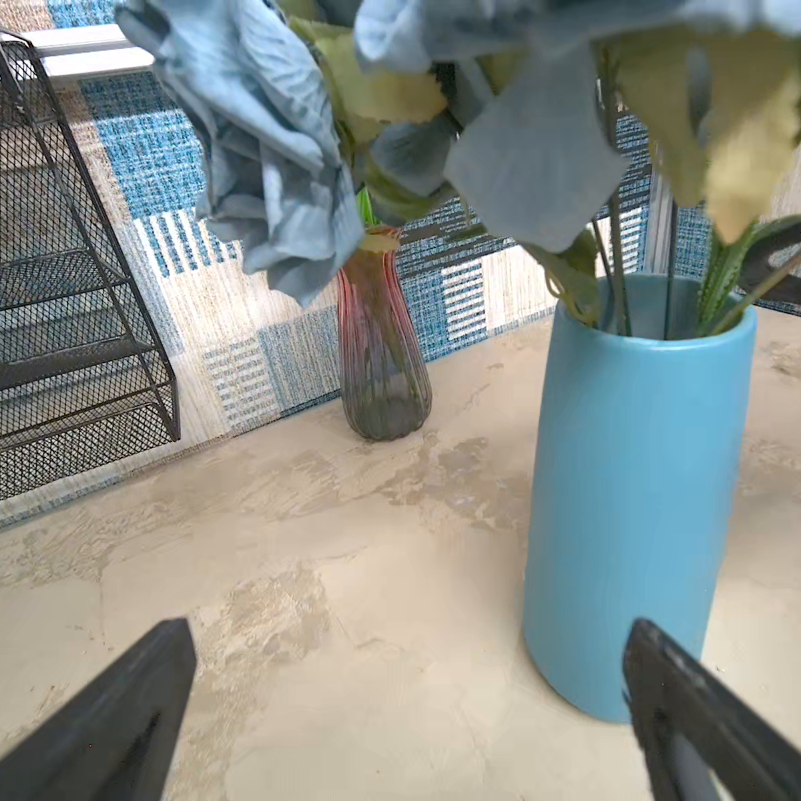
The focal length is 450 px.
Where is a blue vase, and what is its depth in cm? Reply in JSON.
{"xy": [644, 404], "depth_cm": 16.1}
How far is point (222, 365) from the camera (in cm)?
54.6
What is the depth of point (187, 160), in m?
0.461
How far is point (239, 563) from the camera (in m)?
0.383
